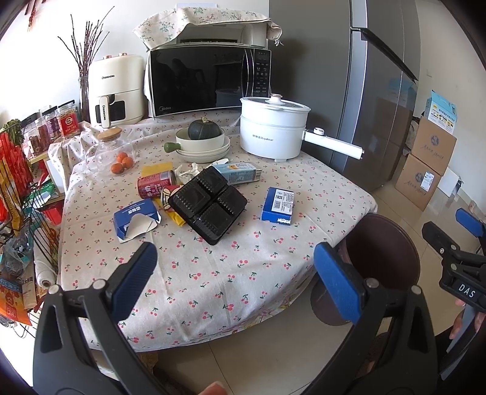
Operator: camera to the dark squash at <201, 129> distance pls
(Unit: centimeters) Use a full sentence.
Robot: The range from the camera to the dark squash at <201, 129> is 51.8 centimeters.
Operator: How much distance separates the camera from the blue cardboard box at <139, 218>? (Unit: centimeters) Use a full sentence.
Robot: The blue cardboard box at <139, 218> has a depth from the camera of 33.4 centimeters.
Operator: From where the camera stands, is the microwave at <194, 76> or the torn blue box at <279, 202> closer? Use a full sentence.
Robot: Between the microwave at <194, 76> and the torn blue box at <279, 202>, the one that comes first in depth is the torn blue box.
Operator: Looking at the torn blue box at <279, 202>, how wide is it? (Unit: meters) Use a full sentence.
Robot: A gripper closing on the torn blue box at <279, 202> needs an opening of about 0.056 meters.
